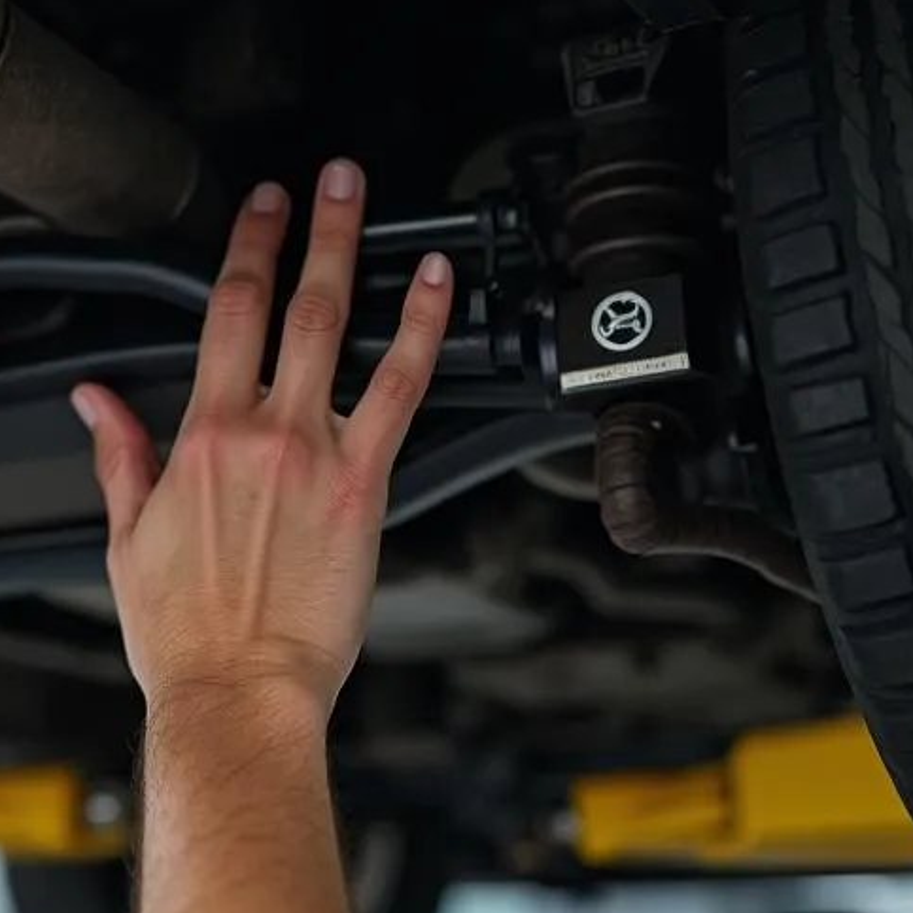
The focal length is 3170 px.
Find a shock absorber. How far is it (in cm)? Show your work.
Location: (651, 314)
Opposite edges: (605, 40), (687, 551)
Size in pixels = sqrt((687 - 605)^2 + (551 - 40)^2) = 518 px
Physical size: about 24.1 cm
Depth = focal length * physical size / size in pixels = 3170 * 24.1 / 518 = 147.5 cm
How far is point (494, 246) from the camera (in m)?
1.541
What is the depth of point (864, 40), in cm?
136.9
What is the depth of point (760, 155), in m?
1.385
